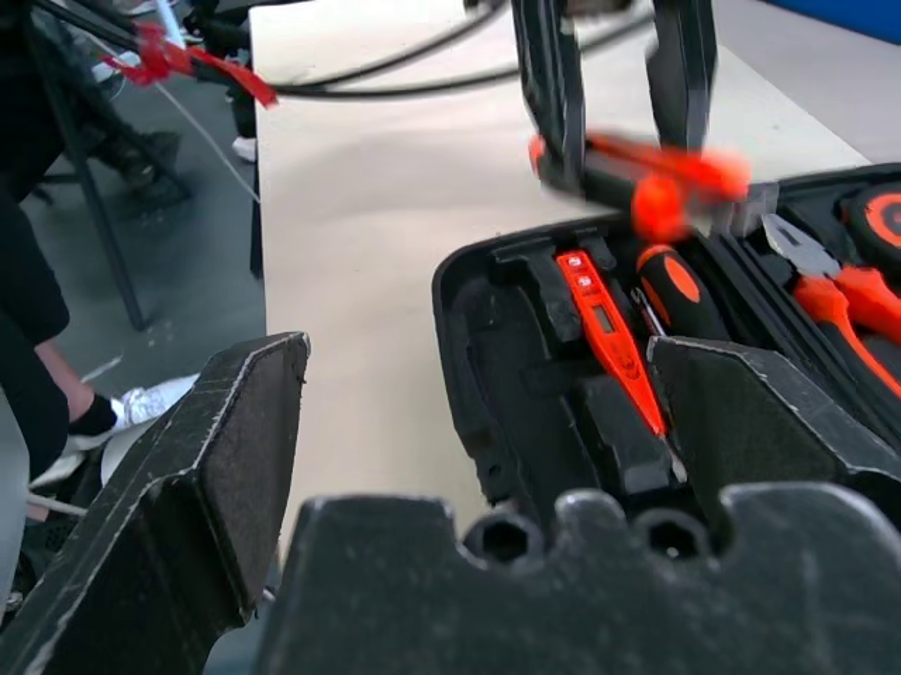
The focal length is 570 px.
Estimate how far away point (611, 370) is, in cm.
23.7
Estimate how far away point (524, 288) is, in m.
0.281
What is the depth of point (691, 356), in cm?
8.7
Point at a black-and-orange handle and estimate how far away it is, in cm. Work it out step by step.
Pixel: (683, 303)
Edges: (658, 314), (703, 283)
Size in the image = sqrt((703 - 658)^2 + (314 - 283)^2) = 55 px
True size: about 2.5 cm
Depth = focal length * true size / size in the image = 570 * 2.5 / 55 = 25.9 cm
